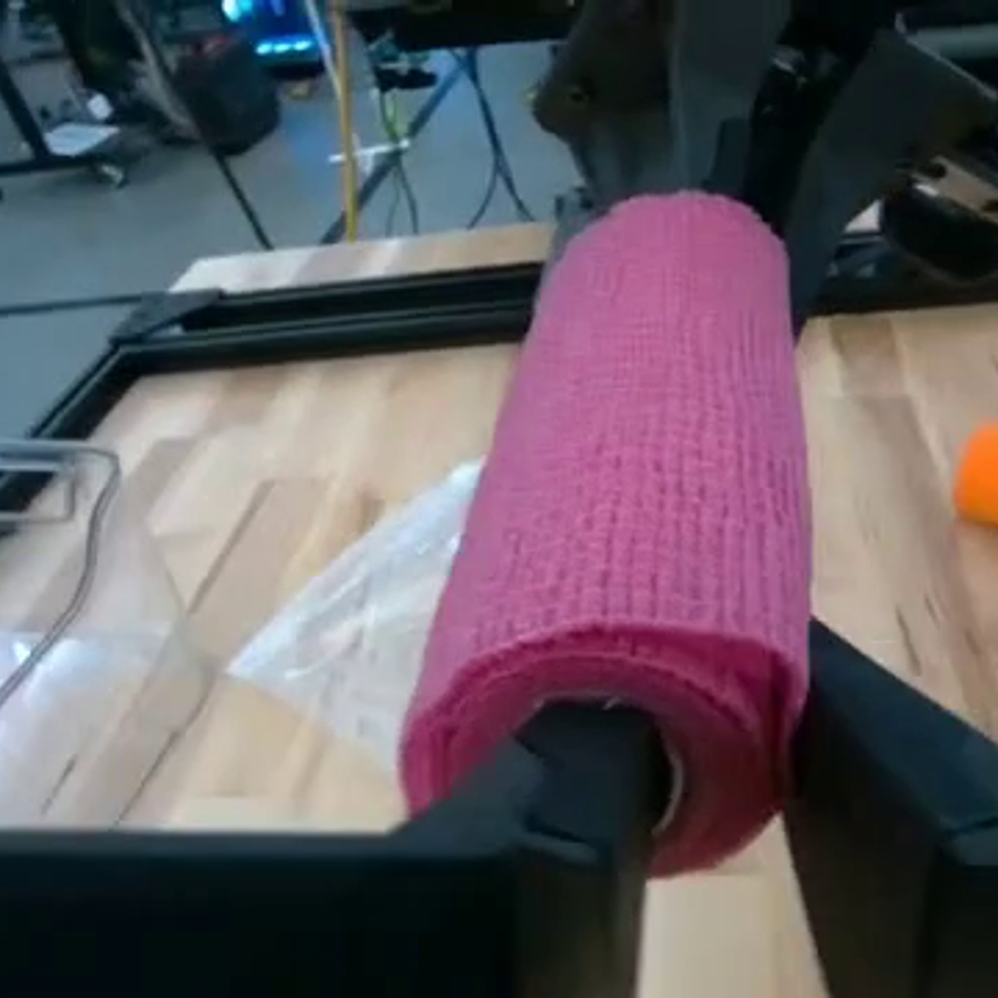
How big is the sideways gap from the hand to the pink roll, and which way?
11 mm to the left.

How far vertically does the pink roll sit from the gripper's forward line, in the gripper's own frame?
20 mm up.

